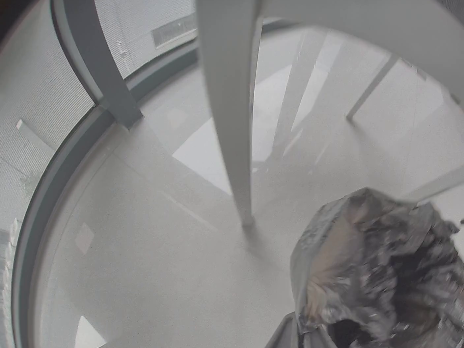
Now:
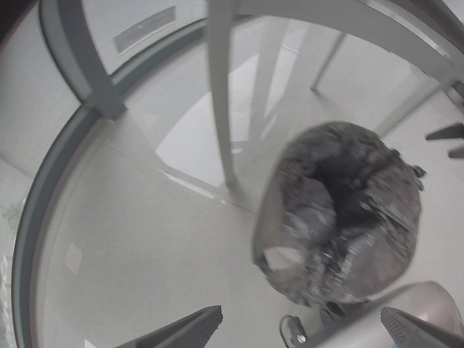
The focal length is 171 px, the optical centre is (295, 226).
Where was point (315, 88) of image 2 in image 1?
[352, 118]
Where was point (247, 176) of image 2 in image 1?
[267, 220]
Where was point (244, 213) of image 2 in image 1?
[258, 265]
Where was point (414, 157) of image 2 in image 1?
[447, 203]
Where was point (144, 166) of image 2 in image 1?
[152, 190]
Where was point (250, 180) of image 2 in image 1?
[269, 225]
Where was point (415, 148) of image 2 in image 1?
[448, 194]
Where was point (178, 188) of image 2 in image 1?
[187, 225]
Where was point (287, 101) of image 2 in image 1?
[321, 131]
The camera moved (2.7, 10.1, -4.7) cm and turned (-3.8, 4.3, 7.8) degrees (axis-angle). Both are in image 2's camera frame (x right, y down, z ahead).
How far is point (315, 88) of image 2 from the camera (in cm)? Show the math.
Same point in image 1: (352, 118)
Lens distortion: too large to triangulate
Depth ≈ 54.7 cm
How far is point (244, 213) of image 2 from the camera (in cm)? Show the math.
Same point in image 1: (258, 265)
Lens distortion: small
With the camera's turn undone = (258, 265) rotated by (3.8, -4.3, -7.8) degrees = (250, 259)
Disparity in y = 259 - 213 = 46 px
Pixels from centre = 259 - 226 = 33 px
Depth = (focal length × move down - pixels from centre × move ahead) / disparity = (171 × 10.1 - 33 × (-4.7)) / 46 = (1727.1 - (-155.1)) / 46 = 1882.2 / 46 = 40.9 cm
